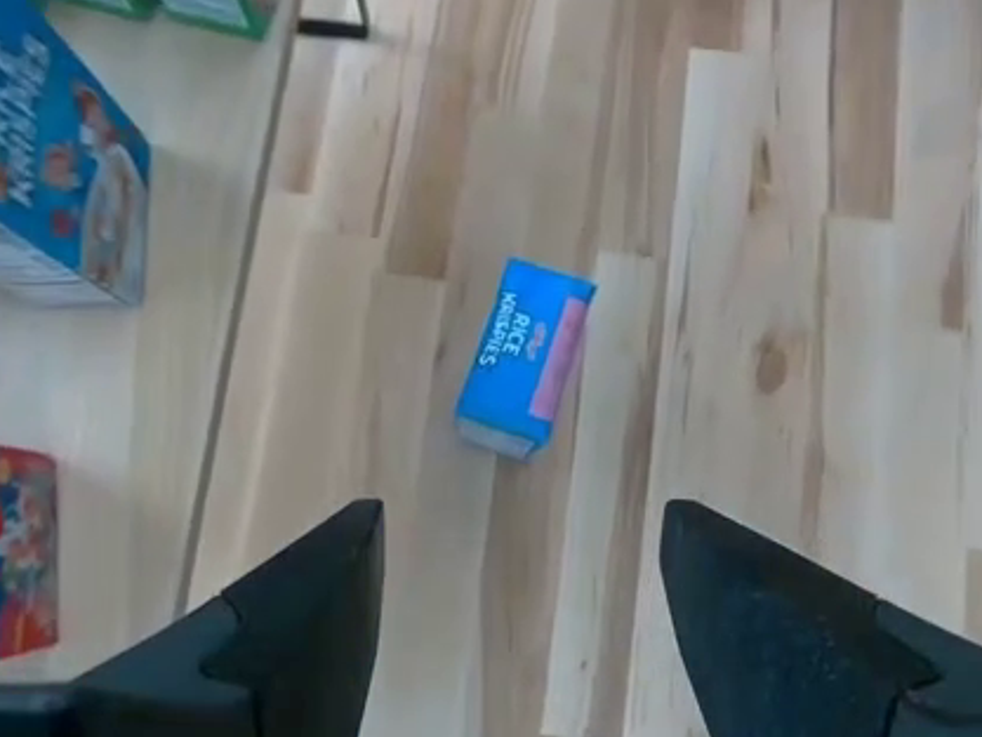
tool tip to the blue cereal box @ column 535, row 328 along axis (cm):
22.2
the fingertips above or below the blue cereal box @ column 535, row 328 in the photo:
below
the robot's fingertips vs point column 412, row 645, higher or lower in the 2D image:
higher
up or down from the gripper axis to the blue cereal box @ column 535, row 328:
down
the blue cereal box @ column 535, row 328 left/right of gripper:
right
